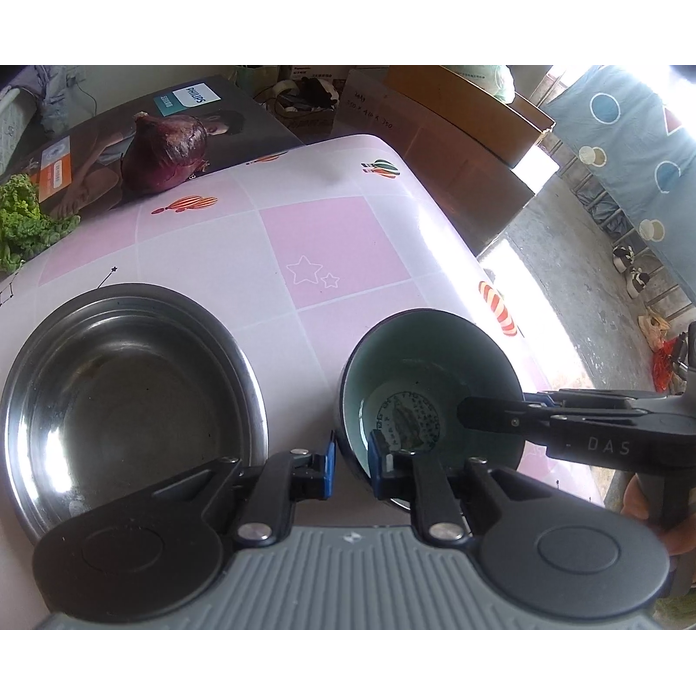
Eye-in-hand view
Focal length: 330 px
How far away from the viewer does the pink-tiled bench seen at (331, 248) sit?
Somewhere near 0.247 m.

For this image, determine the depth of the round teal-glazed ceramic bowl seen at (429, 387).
0.194 m from the camera.

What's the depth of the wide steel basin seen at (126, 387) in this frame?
I'd say 0.163 m.

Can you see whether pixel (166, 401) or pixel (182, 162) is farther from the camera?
Probably pixel (182, 162).

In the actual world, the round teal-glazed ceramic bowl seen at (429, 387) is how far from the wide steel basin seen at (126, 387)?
~0.186 m

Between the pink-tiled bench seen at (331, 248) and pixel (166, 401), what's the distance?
Best guess: 0.167 m.

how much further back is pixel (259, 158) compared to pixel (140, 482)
Just about 0.175 m.

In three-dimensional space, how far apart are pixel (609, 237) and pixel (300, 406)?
About 2.278 m apart.

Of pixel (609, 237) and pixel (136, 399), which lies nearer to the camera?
Pixel (136, 399) is closest.

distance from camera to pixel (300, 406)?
Roughly 0.201 m from the viewpoint.

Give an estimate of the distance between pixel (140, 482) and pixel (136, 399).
I'd say 0.050 m.

